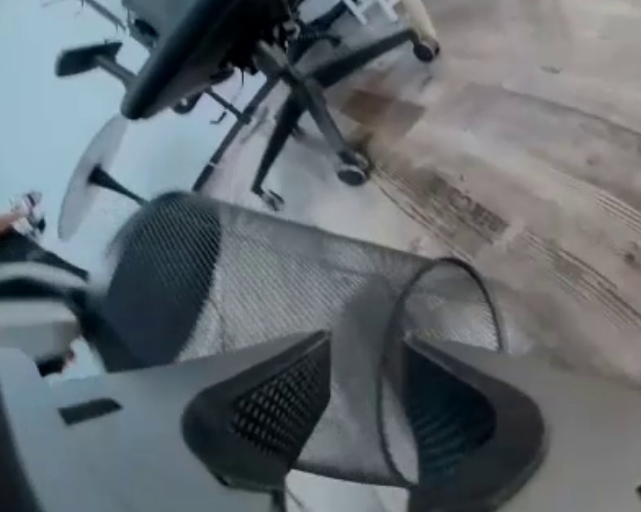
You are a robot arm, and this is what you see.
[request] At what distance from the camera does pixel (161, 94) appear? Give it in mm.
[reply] 363 mm
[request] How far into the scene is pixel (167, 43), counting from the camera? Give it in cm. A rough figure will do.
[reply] 30 cm
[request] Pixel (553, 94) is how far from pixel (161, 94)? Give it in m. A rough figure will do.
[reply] 0.68 m
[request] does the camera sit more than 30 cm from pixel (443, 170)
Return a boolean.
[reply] true
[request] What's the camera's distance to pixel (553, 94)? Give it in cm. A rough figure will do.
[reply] 23 cm
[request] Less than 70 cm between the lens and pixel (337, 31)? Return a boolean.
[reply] false
